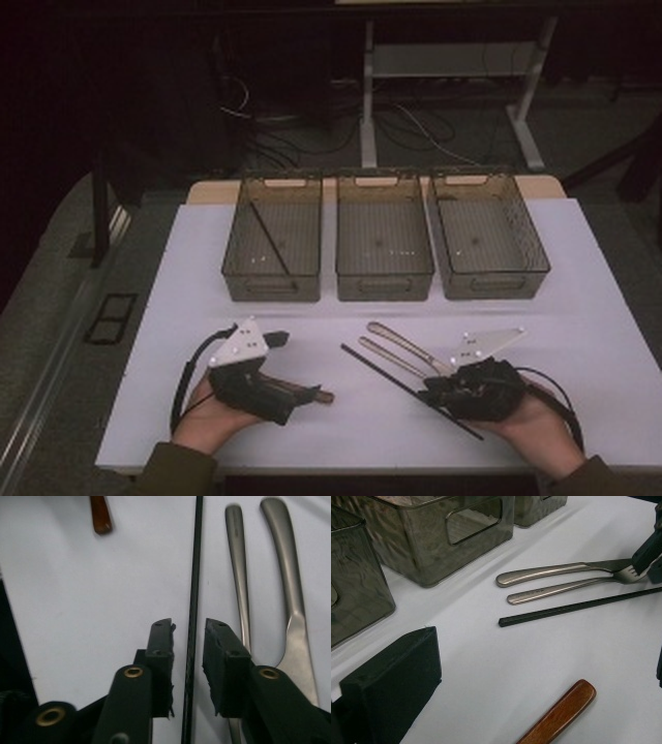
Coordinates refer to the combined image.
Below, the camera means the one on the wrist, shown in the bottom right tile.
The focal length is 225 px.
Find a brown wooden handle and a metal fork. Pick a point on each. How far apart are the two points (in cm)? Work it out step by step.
Brown wooden handle: at (561, 712), depth ≈ 14.3 cm
Metal fork: at (558, 590), depth ≈ 23.3 cm
Offset across the image ≈ 9.0 cm
Depth offset = 23.3 - 14.3 = 9.0 cm
Distance = √(offset across the image² + depth offset²) = √(9.0² + 9.0²) = 12.7 cm
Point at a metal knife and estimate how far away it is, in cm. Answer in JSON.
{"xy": [552, 572], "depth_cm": 25.3}
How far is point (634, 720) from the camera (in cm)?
14.9
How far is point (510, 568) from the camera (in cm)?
25.8
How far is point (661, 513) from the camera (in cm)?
23.0
